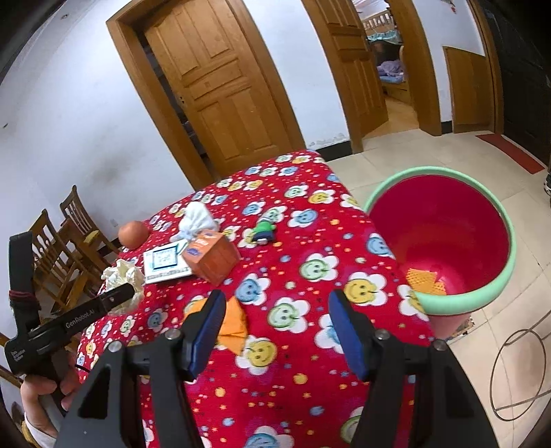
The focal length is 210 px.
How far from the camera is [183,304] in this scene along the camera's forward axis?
0.238 metres

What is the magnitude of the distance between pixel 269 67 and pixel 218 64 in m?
0.496

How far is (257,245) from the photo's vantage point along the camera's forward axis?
0.268m

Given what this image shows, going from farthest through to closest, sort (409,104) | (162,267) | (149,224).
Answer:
(409,104) > (149,224) > (162,267)

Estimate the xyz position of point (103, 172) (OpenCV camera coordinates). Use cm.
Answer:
(-161.7, -62.4, 140.7)

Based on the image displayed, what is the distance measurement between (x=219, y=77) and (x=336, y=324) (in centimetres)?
184.9

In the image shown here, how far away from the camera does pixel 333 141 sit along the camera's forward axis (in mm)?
1457

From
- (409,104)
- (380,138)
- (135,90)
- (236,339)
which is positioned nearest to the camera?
(236,339)

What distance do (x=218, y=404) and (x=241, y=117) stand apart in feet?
5.993

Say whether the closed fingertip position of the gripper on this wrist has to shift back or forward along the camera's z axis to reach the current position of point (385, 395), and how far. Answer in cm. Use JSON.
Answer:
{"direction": "back", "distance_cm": 8.5}

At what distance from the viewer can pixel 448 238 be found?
12.22 inches

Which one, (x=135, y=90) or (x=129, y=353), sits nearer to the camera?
(x=129, y=353)

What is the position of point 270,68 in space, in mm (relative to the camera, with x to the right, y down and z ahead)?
(-40, -1139, 1063)

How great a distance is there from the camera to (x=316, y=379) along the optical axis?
132 mm

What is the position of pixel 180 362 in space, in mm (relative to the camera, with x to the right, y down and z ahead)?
(-35, 46, 63)

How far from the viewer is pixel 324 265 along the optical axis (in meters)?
0.209

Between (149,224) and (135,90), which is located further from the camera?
(135,90)

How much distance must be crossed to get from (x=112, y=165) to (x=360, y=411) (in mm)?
2140

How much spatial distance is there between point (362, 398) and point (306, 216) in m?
0.219

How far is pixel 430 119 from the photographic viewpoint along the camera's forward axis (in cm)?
131.7

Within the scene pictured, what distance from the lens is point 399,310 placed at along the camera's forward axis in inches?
5.68

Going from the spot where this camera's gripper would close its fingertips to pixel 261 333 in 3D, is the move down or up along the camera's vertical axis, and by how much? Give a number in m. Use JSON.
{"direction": "down", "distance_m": 0.048}

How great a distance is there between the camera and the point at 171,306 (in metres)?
0.244

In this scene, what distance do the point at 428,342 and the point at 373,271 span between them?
0.086m

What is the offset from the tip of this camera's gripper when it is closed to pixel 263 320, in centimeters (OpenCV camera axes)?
(-1.3, 3.9, 5.9)

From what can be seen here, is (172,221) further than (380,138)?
No

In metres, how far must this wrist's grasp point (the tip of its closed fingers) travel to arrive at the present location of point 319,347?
0.064
